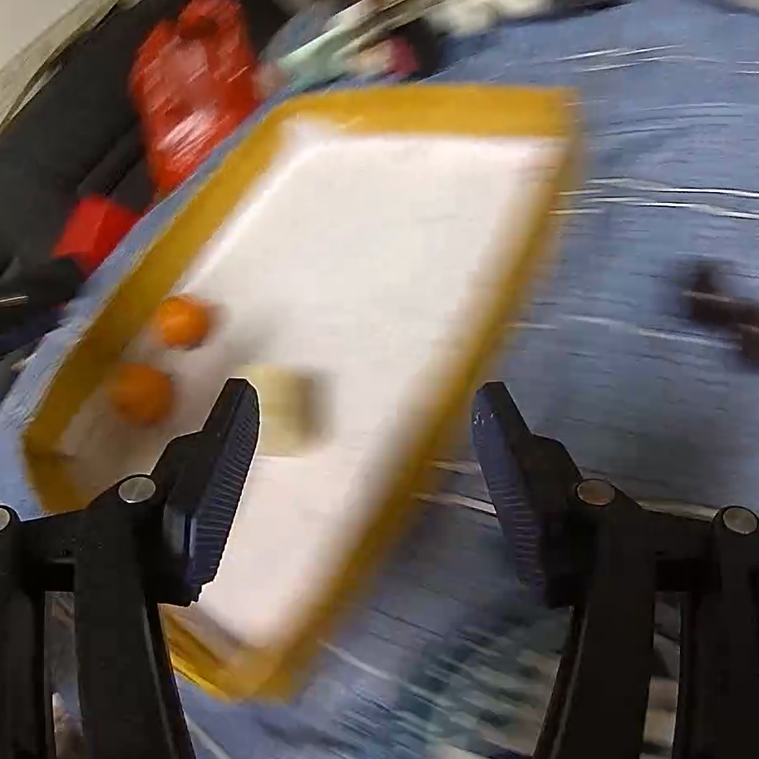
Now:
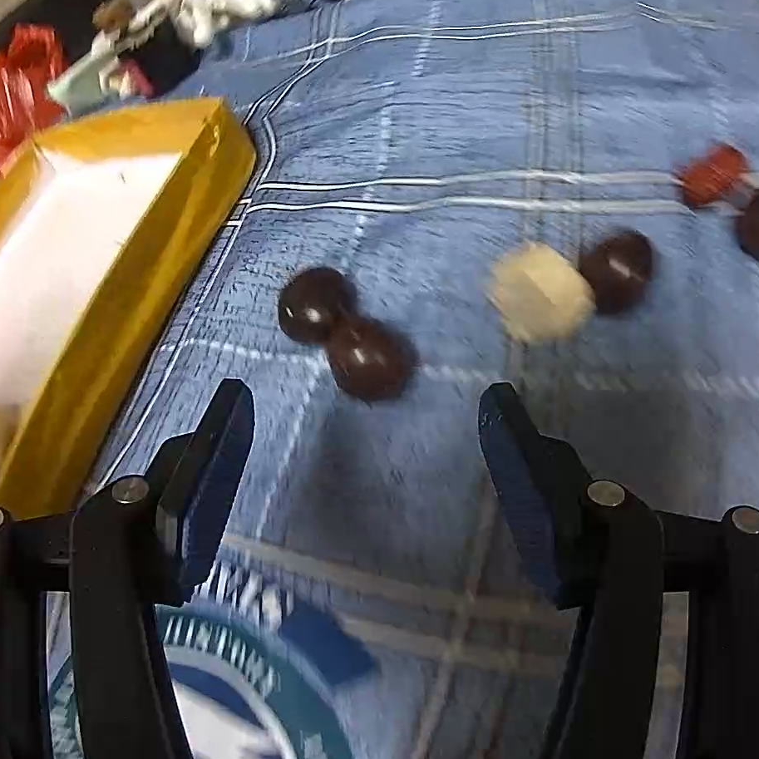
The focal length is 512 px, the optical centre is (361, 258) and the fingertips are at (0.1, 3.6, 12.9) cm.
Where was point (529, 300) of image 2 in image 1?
out of view
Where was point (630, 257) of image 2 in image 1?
out of view
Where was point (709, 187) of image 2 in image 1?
out of view
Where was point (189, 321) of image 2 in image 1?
[556, 300]
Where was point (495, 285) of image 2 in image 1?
out of view
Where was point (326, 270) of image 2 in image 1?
[711, 263]
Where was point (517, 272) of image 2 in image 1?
out of view
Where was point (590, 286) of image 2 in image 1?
out of view
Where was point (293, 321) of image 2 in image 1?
[697, 304]
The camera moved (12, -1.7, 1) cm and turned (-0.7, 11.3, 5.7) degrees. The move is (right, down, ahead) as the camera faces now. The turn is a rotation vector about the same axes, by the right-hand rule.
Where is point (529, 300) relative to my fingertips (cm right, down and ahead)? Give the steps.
Same point in image 1: out of view, so can't triangulate
Estimated depth ≈ 14.3 cm
Right of the camera ≈ 4.9 cm
Down from the camera ≈ 1.2 cm
From the fingertips = (right, down, depth) − fingertips = (4.9, 1.2, 14.3) − (0.1, 3.6, 12.9) = (4.8, -2.4, 1.4) cm
Would the fingertips close on that exact spot? no
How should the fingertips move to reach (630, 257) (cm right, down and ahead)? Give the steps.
Same point in image 1: out of view, so can't triangulate
Estimated depth ≈ 13.6 cm
Right of the camera ≈ 7.9 cm
Down from the camera ≈ 0.0 cm
From the fingertips = (right, down, depth) − fingertips = (7.9, 0.0, 13.6) − (0.1, 3.6, 12.9) = (7.8, -3.6, 0.7) cm
Would the fingertips close on that exact spot? no
